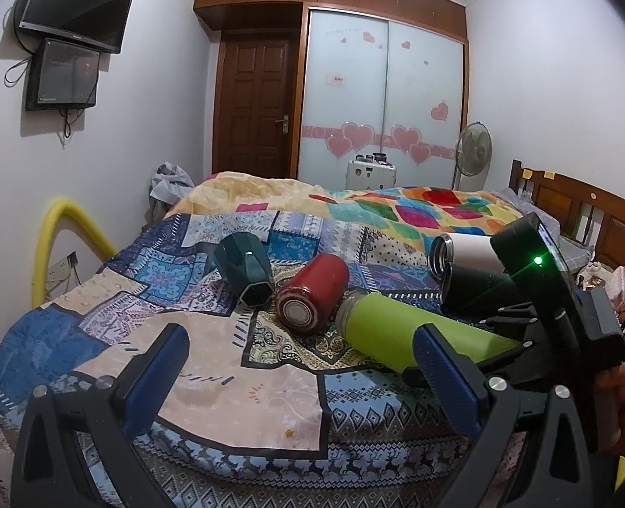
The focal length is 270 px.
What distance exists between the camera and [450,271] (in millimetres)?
349

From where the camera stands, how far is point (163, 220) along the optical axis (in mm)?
707

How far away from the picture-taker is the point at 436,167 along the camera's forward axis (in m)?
2.155

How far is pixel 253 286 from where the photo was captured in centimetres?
30.9

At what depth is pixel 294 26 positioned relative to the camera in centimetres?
201.0

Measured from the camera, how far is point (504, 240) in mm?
115

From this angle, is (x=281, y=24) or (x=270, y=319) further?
(x=281, y=24)

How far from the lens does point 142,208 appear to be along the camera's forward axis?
59.50 inches

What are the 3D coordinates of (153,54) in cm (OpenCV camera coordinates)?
(-106.4, -135.3, 120.6)

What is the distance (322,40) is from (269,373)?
240.2cm

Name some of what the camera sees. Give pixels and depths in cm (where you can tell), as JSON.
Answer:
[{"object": "black cup", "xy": [476, 289], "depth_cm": 31.5}, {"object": "white cup", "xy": [463, 254], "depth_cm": 38.8}, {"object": "yellow tube", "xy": [43, 246]}, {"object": "red cup", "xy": [312, 293], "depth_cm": 27.0}, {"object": "dark green faceted cup", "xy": [244, 273], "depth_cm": 31.3}, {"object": "wooden headboard", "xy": [586, 216]}]

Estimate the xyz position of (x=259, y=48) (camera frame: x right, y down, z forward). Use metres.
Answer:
(-0.538, -2.155, 2.184)

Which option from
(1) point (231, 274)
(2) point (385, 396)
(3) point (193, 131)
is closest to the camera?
(2) point (385, 396)

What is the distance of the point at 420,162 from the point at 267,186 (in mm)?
1727

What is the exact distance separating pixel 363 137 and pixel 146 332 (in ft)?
7.209

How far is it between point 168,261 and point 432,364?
659 millimetres

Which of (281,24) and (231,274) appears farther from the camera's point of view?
(281,24)

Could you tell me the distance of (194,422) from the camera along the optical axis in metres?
0.159
